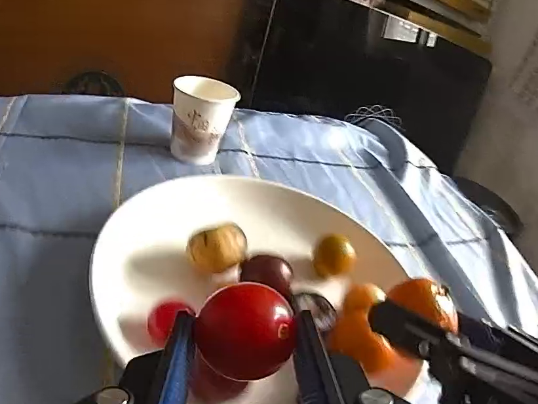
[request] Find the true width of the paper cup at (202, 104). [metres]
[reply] 0.061 meters.
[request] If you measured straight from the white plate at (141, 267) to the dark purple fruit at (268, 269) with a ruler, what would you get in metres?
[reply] 0.095 meters.
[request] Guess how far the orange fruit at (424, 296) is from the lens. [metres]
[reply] 0.188 meters.
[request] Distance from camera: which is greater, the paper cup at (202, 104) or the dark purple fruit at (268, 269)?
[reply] The paper cup.
